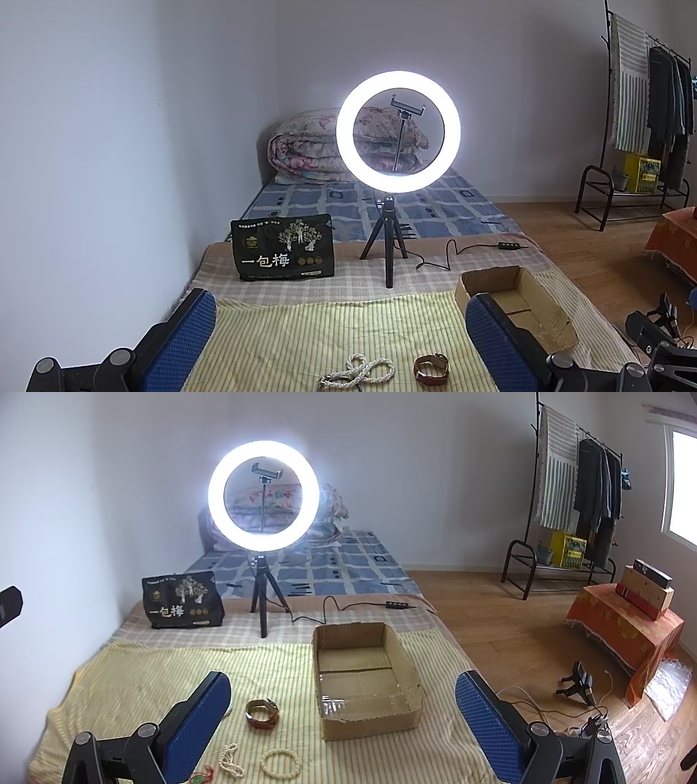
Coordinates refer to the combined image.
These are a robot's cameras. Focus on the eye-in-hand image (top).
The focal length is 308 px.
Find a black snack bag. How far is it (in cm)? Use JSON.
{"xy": [282, 249], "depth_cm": 69.8}
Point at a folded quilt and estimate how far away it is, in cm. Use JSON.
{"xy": [307, 151], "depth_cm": 137.7}
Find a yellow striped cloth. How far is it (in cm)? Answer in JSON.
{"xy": [262, 390], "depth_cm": 41.5}
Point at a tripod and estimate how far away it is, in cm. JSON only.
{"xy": [389, 231], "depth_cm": 69.8}
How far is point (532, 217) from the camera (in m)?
1.754
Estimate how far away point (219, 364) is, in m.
0.456
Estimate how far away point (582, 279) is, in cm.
108.7
